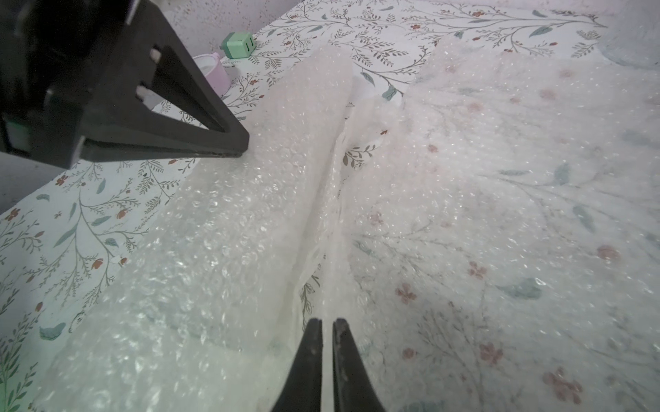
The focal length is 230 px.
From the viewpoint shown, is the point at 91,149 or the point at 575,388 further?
the point at 575,388

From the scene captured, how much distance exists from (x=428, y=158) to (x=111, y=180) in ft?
1.310

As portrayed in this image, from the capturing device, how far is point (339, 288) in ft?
0.596

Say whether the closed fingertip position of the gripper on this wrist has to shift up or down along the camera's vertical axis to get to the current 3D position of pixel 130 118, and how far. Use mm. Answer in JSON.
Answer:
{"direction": "up", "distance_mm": 84}

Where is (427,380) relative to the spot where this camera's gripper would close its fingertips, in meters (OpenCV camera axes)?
(0.062, 0.054, 0.049)

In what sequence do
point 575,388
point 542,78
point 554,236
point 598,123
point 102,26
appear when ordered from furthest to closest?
point 542,78, point 598,123, point 554,236, point 575,388, point 102,26

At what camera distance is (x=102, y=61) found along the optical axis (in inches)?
3.61

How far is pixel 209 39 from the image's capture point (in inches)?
18.65

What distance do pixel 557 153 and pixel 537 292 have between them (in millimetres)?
129

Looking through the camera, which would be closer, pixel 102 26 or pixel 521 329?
pixel 102 26

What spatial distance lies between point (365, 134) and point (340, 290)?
0.166 meters

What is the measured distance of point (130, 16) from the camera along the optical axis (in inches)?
3.88

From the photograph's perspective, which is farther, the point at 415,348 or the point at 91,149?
the point at 415,348

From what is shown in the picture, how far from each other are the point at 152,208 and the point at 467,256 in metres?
0.326

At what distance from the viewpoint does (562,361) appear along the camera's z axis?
0.453ft

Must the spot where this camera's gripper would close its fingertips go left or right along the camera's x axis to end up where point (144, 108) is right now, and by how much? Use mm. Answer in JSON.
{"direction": "left", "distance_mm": 84}

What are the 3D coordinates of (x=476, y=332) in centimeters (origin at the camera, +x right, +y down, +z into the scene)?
(10.0, 8.1, 15.3)

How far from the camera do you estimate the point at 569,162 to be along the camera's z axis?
20.3 cm

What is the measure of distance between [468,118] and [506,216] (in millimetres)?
116

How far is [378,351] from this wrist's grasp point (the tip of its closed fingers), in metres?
0.084

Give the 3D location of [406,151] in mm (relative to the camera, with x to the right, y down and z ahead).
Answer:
(84, -49, 243)

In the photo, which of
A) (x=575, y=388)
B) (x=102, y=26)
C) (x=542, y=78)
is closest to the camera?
(x=102, y=26)

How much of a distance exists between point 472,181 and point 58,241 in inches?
17.82

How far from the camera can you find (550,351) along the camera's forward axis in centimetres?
14.1

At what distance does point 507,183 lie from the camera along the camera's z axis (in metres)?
0.203

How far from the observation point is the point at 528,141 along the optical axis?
222mm

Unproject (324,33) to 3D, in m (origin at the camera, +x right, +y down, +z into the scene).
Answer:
(-0.005, -0.286, 0.419)
